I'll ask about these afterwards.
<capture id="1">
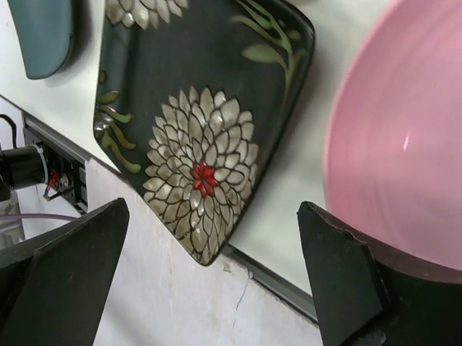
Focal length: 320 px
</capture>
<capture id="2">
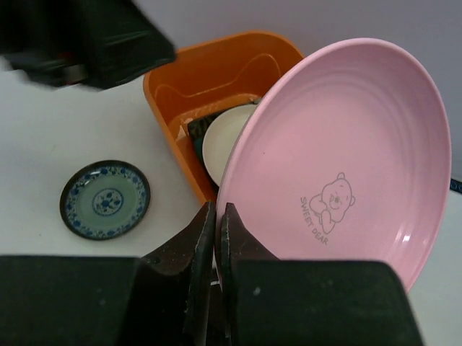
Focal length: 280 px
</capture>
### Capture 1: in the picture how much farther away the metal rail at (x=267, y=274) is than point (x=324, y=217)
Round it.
5 inches

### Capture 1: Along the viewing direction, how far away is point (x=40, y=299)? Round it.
3 inches

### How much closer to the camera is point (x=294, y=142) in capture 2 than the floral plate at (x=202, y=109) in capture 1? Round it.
3 inches

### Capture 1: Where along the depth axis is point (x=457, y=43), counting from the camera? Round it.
5 inches

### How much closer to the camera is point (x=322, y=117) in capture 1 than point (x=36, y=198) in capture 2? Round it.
12 inches

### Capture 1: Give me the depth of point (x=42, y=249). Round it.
3 inches

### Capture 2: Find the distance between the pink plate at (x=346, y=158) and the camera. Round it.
7 inches

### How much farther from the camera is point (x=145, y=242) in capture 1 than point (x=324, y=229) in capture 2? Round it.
7 inches

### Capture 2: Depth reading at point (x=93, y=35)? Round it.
6 inches

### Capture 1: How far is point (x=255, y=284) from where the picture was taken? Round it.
10 inches

